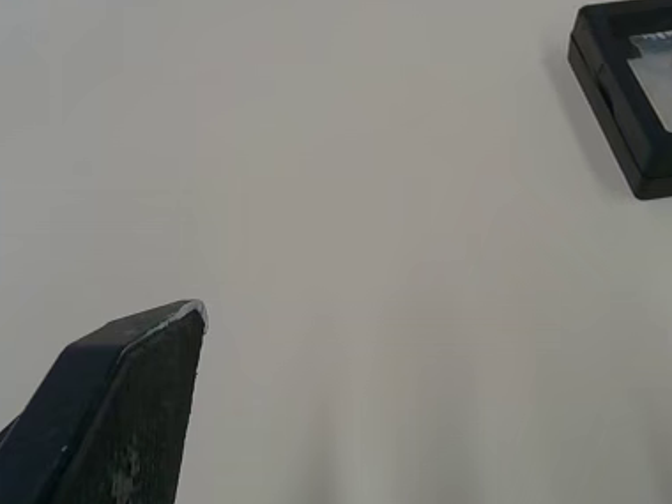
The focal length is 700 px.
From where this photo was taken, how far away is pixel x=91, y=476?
Approximately 6.4 centimetres
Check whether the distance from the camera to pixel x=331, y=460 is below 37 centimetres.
Yes
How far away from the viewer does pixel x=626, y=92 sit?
Approximately 20.1 centimetres
